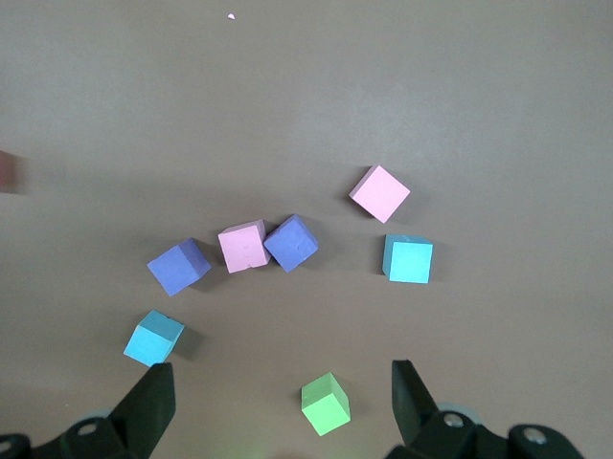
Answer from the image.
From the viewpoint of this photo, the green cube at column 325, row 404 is 60.0 cm away.
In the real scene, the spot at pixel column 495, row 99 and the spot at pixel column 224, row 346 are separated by 59.5 cm, point to point.
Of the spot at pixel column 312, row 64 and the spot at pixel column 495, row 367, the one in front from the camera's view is the spot at pixel column 312, row 64.
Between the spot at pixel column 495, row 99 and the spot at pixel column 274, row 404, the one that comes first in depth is the spot at pixel column 495, row 99.
